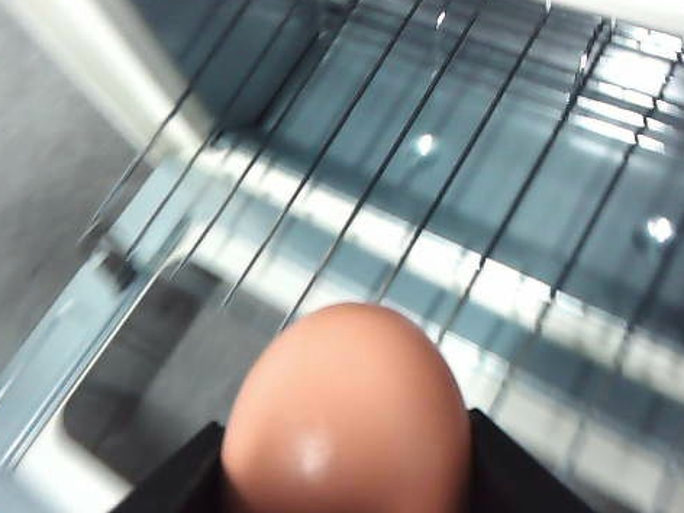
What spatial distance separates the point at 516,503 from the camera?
8.6cm

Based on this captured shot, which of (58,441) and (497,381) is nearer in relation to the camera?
(497,381)

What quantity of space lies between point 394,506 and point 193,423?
0.211m

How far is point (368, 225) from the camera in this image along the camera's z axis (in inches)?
11.43

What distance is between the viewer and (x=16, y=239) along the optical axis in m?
0.359

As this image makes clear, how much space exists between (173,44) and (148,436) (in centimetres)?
16.9

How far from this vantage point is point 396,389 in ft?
0.334

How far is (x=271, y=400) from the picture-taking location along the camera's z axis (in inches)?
4.12

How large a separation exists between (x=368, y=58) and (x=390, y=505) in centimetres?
27.1

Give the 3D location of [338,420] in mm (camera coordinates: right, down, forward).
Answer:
(-1, 25, 98)

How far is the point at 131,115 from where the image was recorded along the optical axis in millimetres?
273

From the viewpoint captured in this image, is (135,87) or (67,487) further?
(67,487)

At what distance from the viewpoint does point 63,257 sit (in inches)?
13.65

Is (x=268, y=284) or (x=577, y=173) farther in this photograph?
(x=268, y=284)

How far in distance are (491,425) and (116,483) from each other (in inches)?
8.80

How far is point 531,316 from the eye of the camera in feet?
0.855

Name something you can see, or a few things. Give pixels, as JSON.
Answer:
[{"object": "wire rack", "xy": [476, 152]}]

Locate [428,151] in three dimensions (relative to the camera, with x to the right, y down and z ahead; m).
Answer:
(0.039, -0.048, 0.301)
